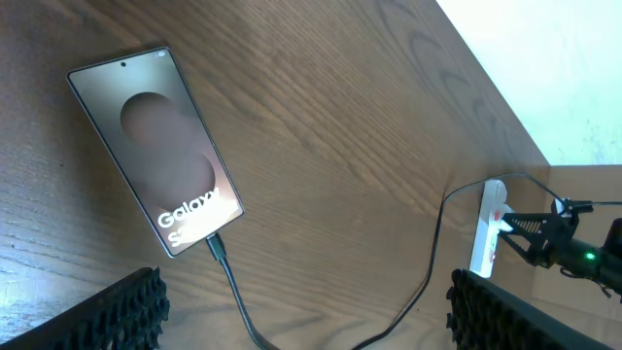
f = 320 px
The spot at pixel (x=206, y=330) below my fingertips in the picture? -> Yes.
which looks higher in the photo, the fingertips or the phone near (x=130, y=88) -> The phone near (x=130, y=88).
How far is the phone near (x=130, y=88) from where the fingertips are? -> 22.7 cm.
